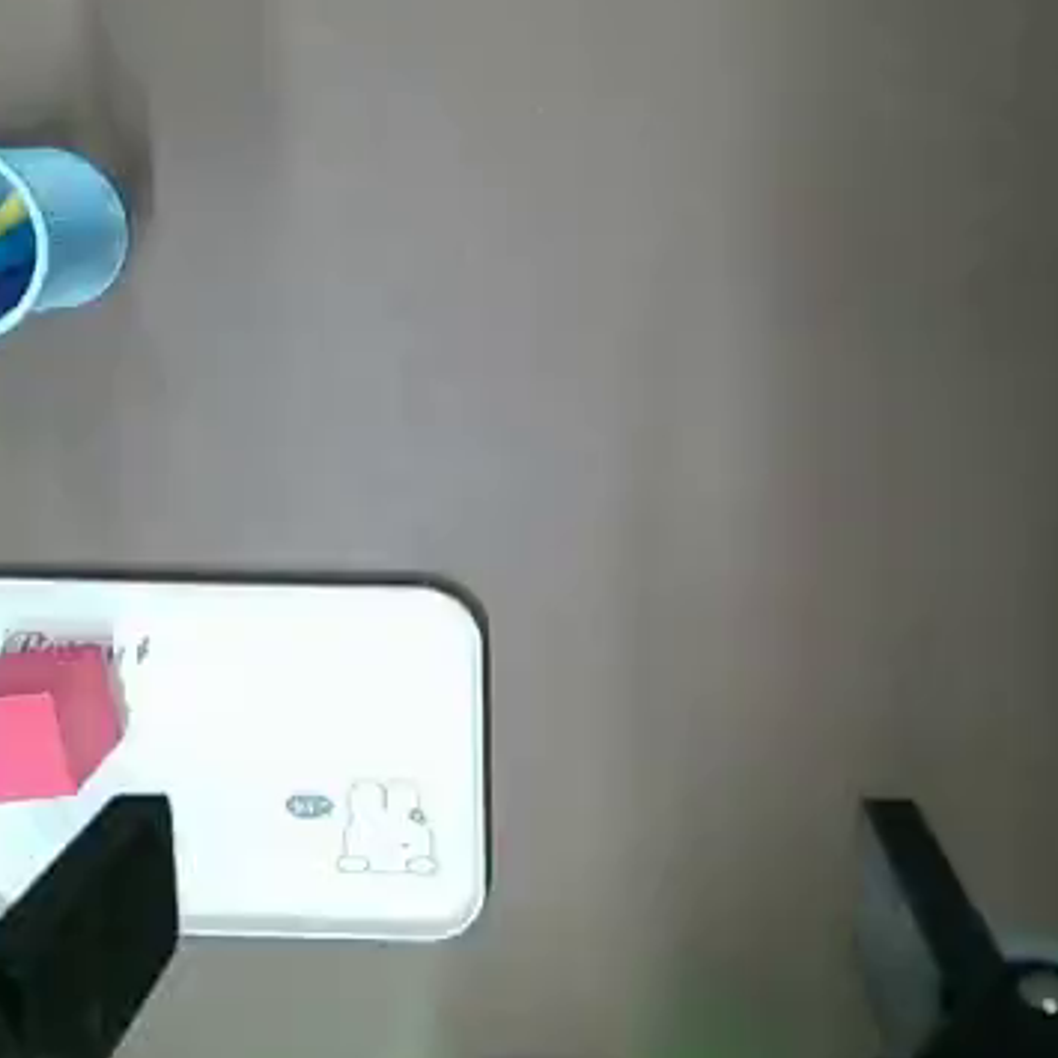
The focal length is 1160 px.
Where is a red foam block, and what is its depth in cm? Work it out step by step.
Pixel: (31, 725)
Edge pixels: (24, 655), (44, 796)
Size in the image = √((44 - 24)² + (796 - 655)²) = 142 px
Physical size ≈ 7.7 cm
Distance = focal length · physical size / size in the image = 1160 · 7.7 / 142 = 62.9 cm
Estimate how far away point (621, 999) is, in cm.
69.9
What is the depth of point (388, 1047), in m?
0.71
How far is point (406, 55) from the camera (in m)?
0.57
